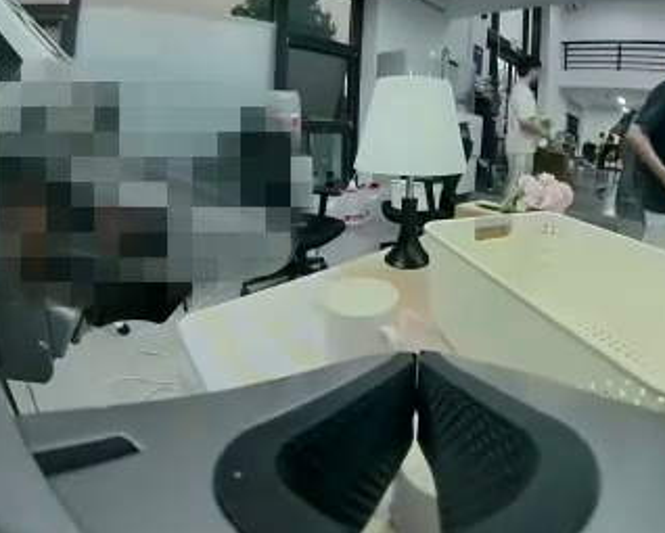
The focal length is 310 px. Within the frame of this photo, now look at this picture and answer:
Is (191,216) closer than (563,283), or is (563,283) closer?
(191,216)

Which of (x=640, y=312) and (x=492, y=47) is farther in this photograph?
(x=492, y=47)

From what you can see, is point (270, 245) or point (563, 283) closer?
point (270, 245)

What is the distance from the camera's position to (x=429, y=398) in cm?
9.9

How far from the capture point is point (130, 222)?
0.405 feet

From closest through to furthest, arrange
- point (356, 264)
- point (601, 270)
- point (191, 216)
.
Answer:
point (191, 216) < point (601, 270) < point (356, 264)

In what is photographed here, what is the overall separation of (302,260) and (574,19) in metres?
5.835

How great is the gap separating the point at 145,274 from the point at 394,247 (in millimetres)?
546

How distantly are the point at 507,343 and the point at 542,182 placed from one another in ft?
1.641

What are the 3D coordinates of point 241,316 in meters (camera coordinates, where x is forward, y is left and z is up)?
(0.496, 0.137, -0.076)

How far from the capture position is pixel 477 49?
355.6cm

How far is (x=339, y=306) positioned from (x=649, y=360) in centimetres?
39.2

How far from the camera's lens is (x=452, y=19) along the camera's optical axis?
10.122ft

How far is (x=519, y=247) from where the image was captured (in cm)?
44.2

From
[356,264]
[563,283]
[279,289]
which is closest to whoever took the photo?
[563,283]

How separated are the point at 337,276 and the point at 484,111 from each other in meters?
4.020

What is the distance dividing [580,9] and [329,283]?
6290mm

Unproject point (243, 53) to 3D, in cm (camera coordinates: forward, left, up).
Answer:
(242.8, 87.6, 178.9)

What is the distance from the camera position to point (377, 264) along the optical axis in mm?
647

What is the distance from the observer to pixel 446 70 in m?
2.804

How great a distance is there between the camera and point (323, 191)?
7.127 ft

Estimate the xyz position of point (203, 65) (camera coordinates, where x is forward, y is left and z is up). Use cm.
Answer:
(230.8, 115.0, 156.7)

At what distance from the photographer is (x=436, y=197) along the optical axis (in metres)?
2.135
